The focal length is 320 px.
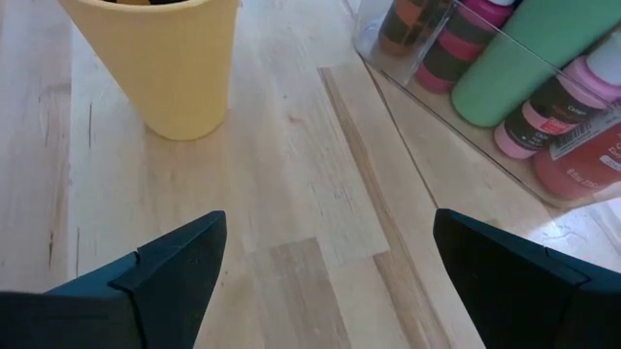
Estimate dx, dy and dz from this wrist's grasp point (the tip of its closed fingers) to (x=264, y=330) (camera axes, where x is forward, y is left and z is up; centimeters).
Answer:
(5.7, 3.4, -6.4)

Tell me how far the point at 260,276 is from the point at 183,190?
2.78 inches

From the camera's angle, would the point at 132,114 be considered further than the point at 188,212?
Yes

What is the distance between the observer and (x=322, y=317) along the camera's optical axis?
174 mm

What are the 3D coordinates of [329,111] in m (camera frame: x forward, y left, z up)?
(0.242, -0.015, 0.047)

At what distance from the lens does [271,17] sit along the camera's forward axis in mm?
281

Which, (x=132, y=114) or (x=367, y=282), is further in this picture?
(x=132, y=114)

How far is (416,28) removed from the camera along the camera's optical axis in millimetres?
233

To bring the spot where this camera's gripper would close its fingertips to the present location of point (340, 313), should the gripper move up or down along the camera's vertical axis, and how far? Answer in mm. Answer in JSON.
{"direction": "down", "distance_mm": 60}

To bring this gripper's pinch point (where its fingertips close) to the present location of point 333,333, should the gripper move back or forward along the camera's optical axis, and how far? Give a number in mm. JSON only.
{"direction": "forward", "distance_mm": 62}

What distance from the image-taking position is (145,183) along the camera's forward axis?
0.629 feet

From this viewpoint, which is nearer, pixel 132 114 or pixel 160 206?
pixel 160 206

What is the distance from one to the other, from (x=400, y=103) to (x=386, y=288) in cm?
14.8

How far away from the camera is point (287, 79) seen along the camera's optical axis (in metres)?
0.250

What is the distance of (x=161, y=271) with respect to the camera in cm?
6.6

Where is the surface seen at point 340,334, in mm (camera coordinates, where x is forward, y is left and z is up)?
(171, -17, -88)

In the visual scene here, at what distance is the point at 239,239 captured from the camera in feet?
0.609

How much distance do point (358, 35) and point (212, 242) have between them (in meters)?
0.242

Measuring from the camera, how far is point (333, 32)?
286 mm

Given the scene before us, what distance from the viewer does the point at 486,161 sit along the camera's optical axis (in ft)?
0.806

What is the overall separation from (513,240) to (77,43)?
29.4cm

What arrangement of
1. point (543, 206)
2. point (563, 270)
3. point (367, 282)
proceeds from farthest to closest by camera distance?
point (543, 206) > point (367, 282) > point (563, 270)

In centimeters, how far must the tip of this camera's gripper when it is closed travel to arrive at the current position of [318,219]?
9.2

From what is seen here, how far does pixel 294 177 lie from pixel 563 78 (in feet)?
0.586

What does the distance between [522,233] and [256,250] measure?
0.605ft

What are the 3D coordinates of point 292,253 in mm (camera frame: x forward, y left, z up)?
(187, 10, -47)

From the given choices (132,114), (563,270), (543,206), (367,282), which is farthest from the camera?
(543,206)
